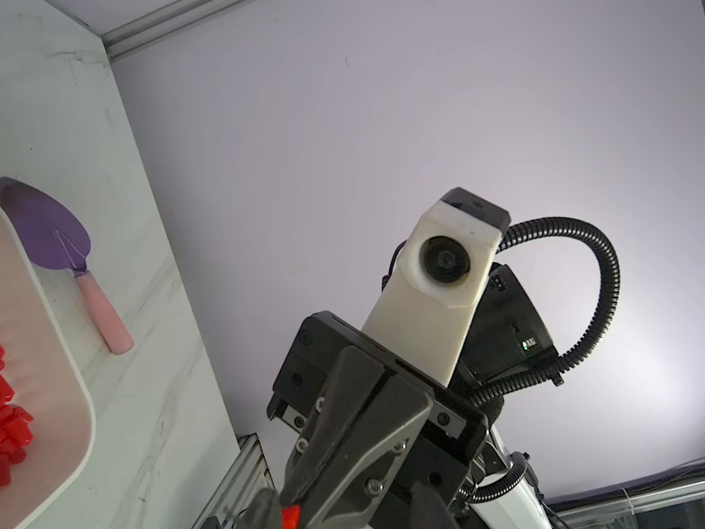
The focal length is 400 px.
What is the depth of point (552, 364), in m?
0.234
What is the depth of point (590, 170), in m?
0.670
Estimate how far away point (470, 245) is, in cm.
15.6
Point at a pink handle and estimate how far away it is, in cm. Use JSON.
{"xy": [109, 324], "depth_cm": 47.1}
